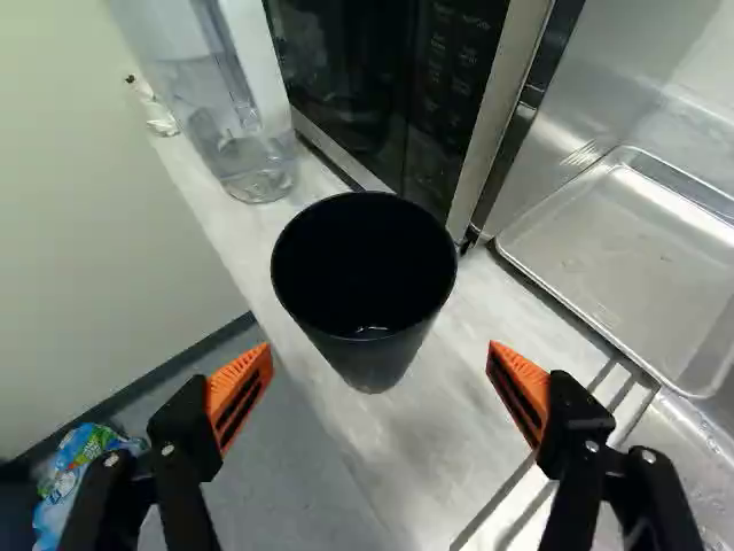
the spot at (501, 504) vs the spot at (185, 187), which is further away the spot at (185, 187)
between the spot at (400, 452) and the spot at (676, 119) which is further from camera the spot at (676, 119)
Work out how much farther the spot at (129, 359) lies from the camera than the spot at (446, 393) does. ~714 millimetres
